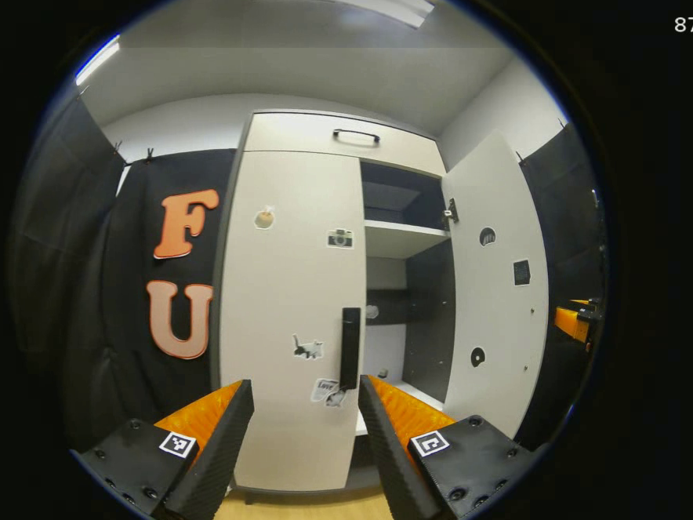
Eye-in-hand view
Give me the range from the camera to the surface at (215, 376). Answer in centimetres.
31.2 centimetres
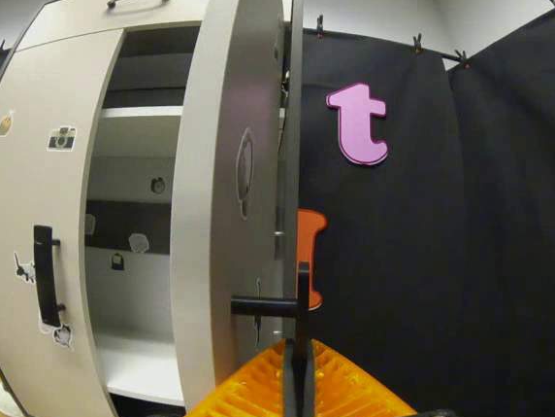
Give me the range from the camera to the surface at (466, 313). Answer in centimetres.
89.7 centimetres
